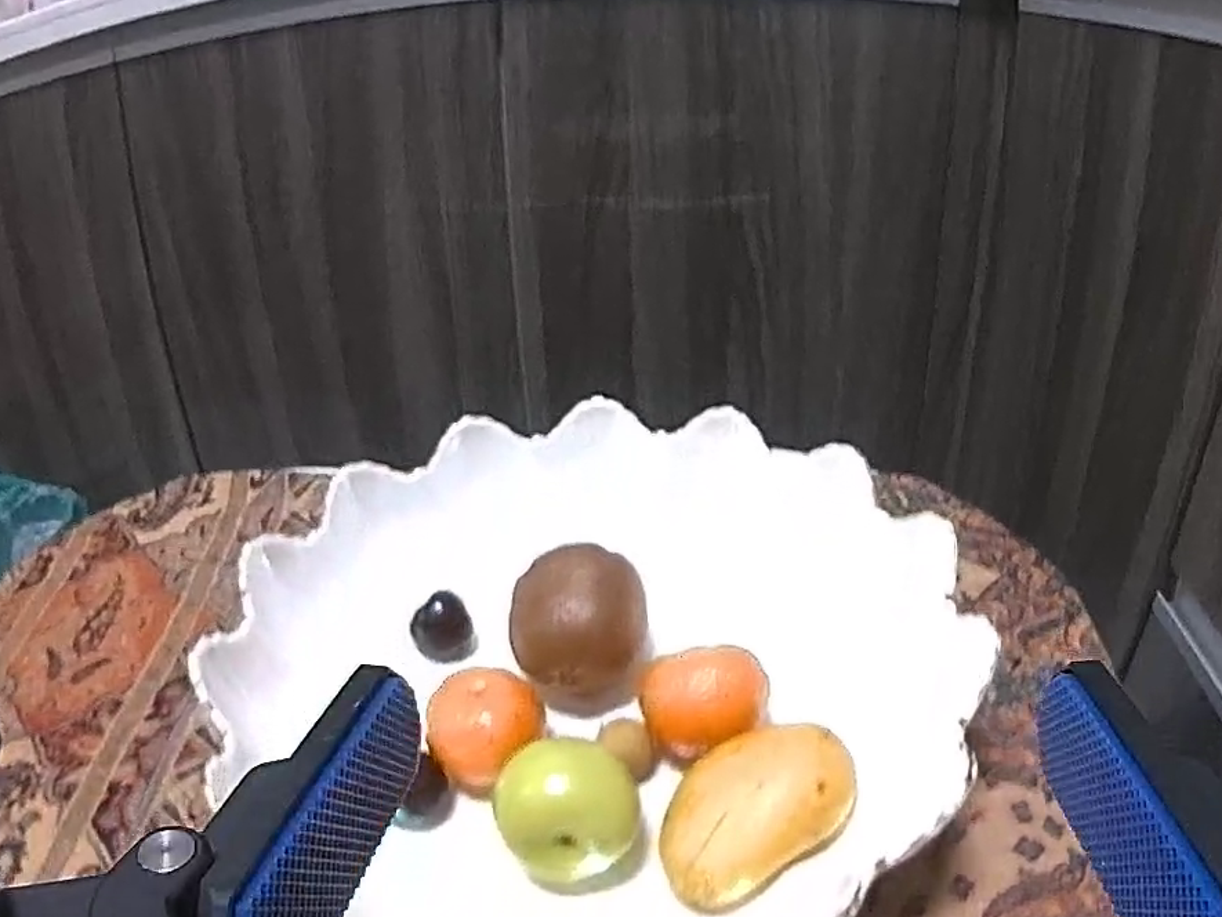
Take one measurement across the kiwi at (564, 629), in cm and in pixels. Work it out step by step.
Real size ≈ 5.4 cm
Edges: (508, 629), (648, 629)
Size in the image = 648 − 508 = 140 px
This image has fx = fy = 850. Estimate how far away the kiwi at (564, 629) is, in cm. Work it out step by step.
Distance = focal length × real size ÷ size in the image = 850 × 5.4 ÷ 140 = 32.8 cm
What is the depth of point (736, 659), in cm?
29.2
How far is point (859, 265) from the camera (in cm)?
77.8
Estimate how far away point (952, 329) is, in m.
0.815
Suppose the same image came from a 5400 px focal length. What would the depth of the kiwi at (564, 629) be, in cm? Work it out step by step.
Distance = focal length × real size ÷ size in the image = 5400 × 5.4 ÷ 140 = 208.3 cm
